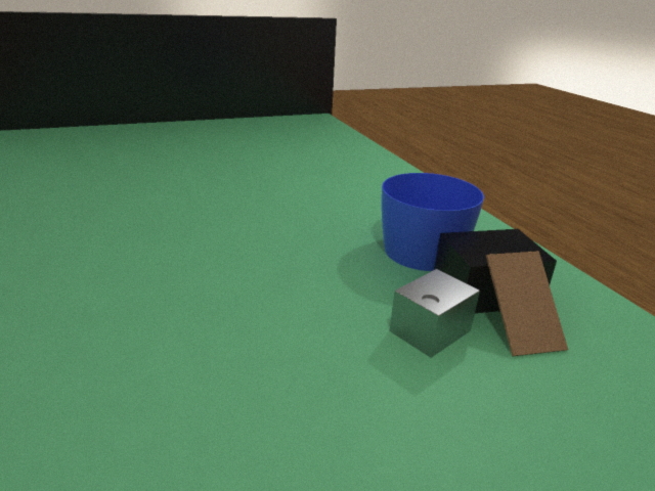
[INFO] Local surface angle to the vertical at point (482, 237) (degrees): 90 deg
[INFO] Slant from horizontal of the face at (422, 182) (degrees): 86 deg
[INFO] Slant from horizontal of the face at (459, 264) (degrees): 89 deg
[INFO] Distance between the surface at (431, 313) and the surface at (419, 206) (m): 0.32 m
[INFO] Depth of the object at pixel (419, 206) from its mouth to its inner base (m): 0.10 m
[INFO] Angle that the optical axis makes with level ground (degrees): 28 deg
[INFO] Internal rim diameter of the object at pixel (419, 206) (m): 0.15 m
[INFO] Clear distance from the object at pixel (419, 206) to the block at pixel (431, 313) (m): 0.09 m
